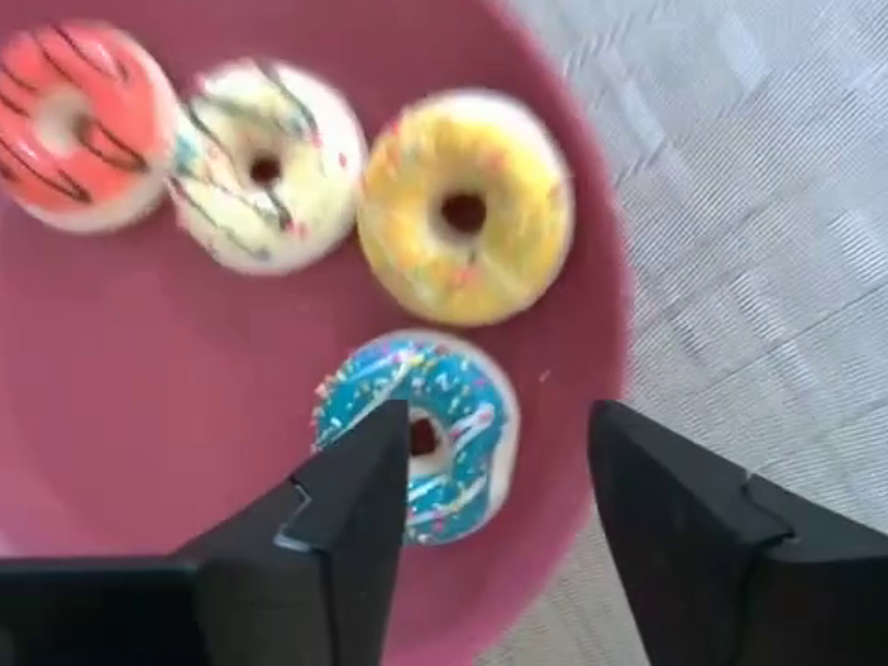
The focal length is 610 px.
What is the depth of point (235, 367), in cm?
15.9
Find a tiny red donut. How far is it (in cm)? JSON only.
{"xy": [76, 93], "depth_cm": 14.4}
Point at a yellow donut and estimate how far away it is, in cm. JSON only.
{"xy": [467, 145], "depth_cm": 12.4}
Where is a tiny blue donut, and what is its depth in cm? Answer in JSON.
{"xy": [417, 367], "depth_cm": 13.3}
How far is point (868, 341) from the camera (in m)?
0.14
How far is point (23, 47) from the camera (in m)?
0.14
